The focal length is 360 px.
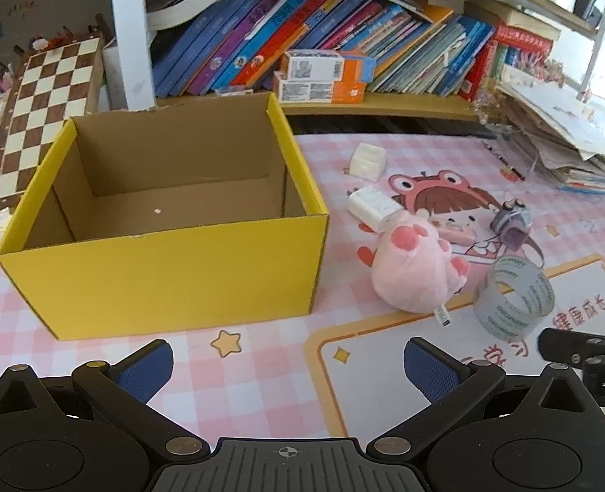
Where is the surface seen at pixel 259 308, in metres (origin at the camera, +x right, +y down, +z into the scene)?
(-0.036, 0.052, 0.289)

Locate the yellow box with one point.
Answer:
(155, 231)

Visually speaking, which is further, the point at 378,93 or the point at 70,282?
the point at 378,93

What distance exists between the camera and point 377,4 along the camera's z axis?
0.48 meters

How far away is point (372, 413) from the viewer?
0.26 metres

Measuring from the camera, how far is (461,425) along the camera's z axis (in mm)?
68

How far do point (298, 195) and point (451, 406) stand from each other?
22.8 cm

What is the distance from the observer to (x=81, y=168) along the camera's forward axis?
354 millimetres

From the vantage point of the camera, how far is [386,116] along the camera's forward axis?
2.574 ft

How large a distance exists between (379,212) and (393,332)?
13.8 centimetres

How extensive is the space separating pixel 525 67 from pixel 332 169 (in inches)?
22.34

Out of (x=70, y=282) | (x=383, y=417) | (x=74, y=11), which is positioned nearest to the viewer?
(x=70, y=282)

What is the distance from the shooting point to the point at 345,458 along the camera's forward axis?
0.184 ft

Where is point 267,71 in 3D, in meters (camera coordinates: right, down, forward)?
(-0.054, -0.283, 0.526)

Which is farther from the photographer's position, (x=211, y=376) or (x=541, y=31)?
(x=541, y=31)

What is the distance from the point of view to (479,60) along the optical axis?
60.0 cm

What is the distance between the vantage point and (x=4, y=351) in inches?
9.47

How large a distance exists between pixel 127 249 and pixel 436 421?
204 mm
